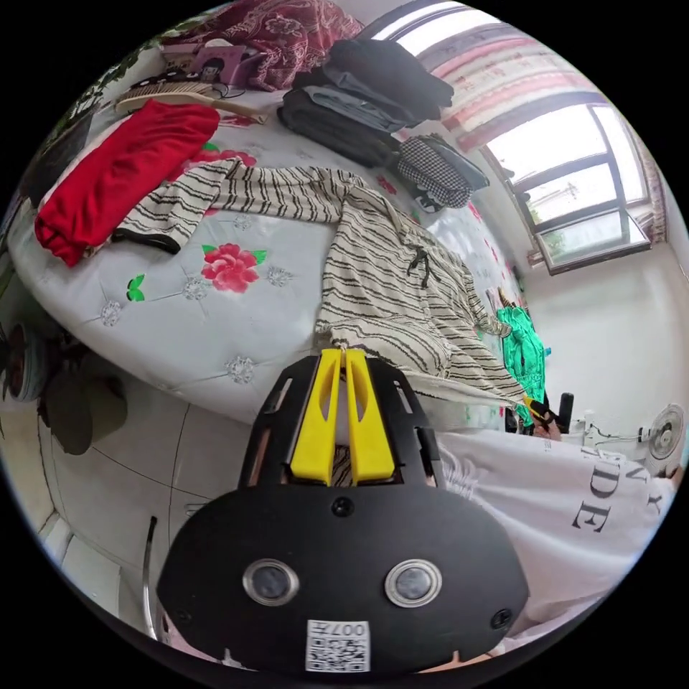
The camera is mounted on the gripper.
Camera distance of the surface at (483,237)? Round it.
121 centimeters
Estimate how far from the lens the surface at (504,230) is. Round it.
154 centimeters
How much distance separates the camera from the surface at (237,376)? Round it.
26 centimeters
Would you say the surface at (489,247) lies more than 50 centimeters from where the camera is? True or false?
true
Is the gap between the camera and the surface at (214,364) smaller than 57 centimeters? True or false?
true
